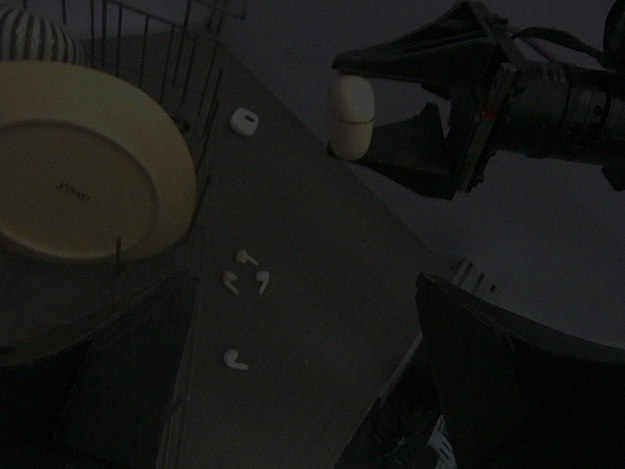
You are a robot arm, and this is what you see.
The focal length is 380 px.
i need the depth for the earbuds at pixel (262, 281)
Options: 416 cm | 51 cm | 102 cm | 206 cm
51 cm

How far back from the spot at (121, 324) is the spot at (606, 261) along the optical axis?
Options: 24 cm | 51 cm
51 cm

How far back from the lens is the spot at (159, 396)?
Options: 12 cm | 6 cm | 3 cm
12 cm

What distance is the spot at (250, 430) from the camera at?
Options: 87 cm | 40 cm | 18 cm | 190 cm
40 cm

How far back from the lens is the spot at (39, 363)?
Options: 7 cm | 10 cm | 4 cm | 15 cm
7 cm

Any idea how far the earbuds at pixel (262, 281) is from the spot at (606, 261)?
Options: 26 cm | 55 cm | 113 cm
55 cm

